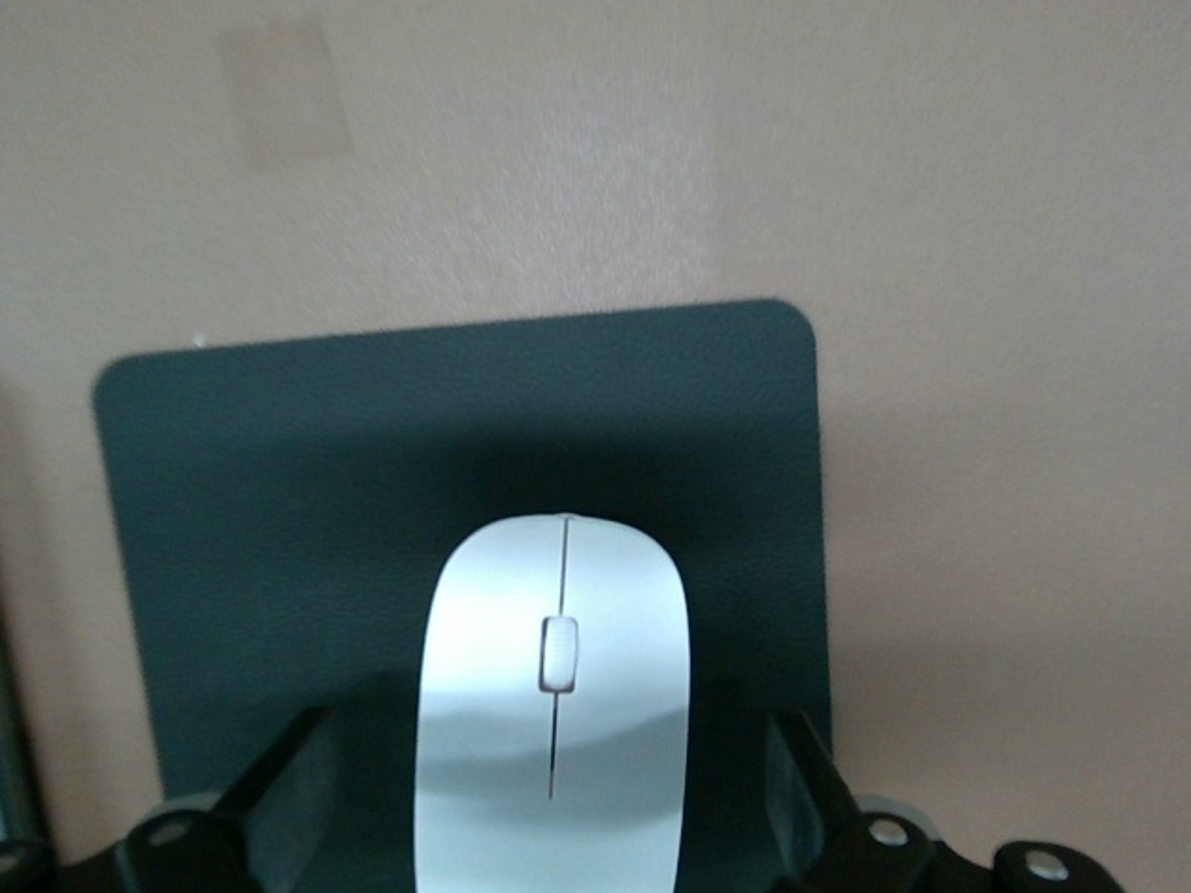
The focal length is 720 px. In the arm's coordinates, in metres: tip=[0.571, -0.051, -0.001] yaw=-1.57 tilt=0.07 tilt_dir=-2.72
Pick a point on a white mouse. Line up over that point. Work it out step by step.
White mouse: at (553, 728)
Where the gripper would land: (556, 727)
Gap right in the picture ≈ 0.001 m
Gap up in the picture ≈ 0.009 m
Picture right, in the arm's axes = (cos(yaw), sin(yaw)) = (cos(-1.57), sin(-1.57)) = (0.001, -1.000)
Picture up, in the arm's axes = (-sin(yaw), cos(yaw)) = (1.000, 0.001)
Move = gap right × picture right + gap up × picture up = 0.001 × (0.001, -1.000) + 0.009 × (1.000, 0.001) = (0.009, -0.001) m
Target = tip + move = (0.571, -0.051) + (0.009, -0.001) = (0.580, -0.052) m
Length of the move = √(0.009² + (-0.001)²) = 0.009 m
Lined up before moving (within 0.02 m)? 0.009 < 0.02, so yes
